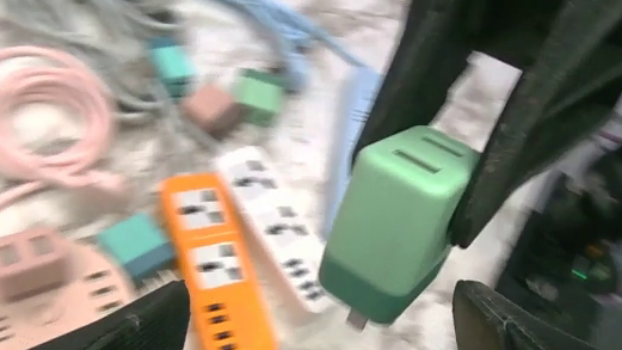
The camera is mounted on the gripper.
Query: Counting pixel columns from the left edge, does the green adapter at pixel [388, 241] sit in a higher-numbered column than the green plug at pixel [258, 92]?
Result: yes
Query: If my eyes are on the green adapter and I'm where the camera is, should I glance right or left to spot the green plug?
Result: left
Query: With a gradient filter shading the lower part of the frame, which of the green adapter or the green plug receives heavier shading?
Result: the green adapter
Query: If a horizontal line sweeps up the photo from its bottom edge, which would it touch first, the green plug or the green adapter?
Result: the green adapter
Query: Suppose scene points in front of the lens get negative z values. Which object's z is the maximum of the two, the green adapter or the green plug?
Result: the green adapter
